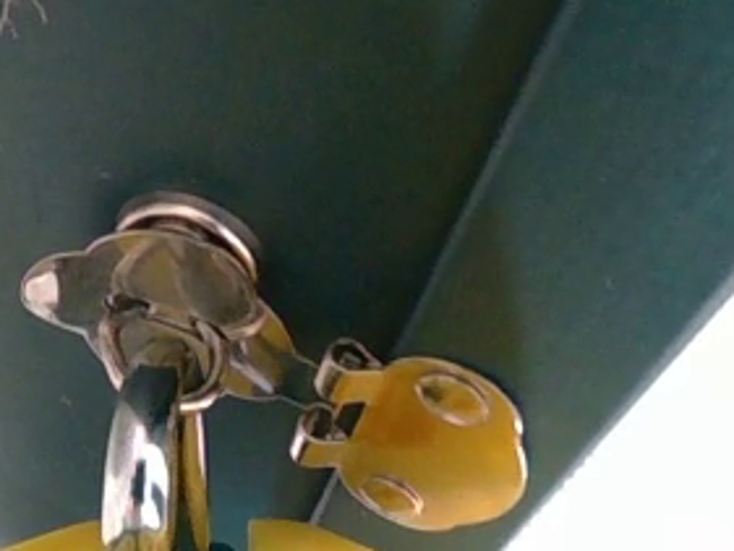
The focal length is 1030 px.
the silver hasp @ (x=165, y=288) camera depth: 0.079 m.
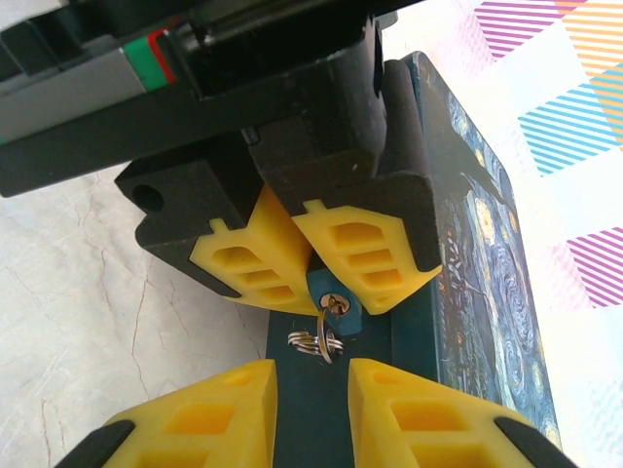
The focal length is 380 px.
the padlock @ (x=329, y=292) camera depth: 0.100 m.
